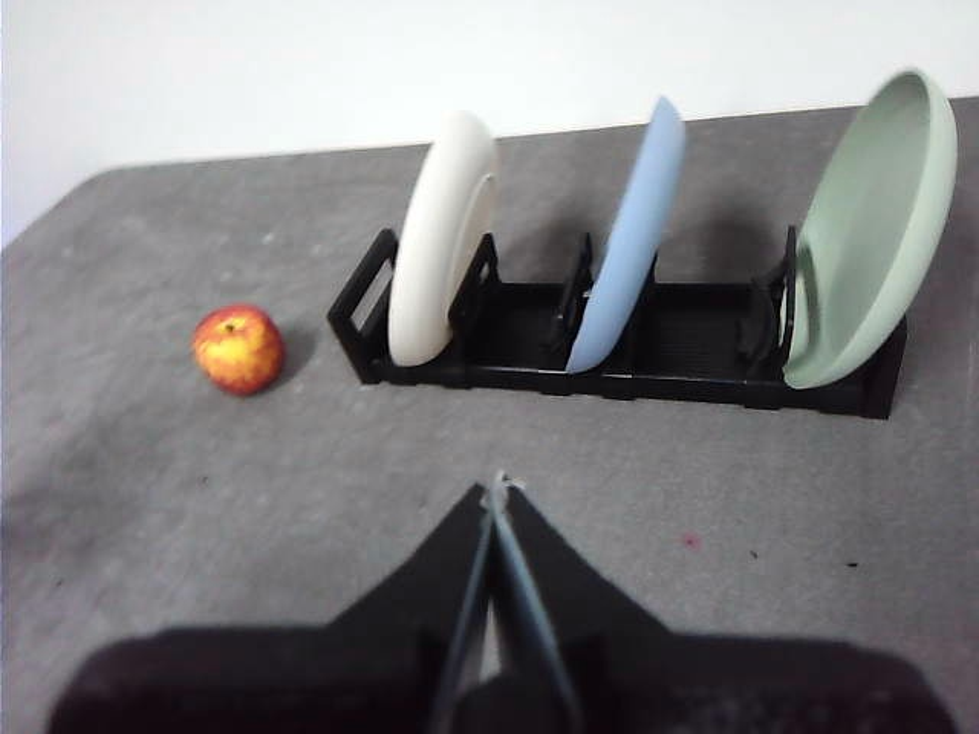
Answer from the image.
- With respect to the gripper, is the blue plate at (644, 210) located on the left or on the right?
= right
- How far away along the pointing direction is the blue plate from the gripper fingertips in mm? Digits only.
= 278
- Measure how far the blue plate sits above or below the gripper's centerline in the wrist view. Report lengths in mm.
= up: 13
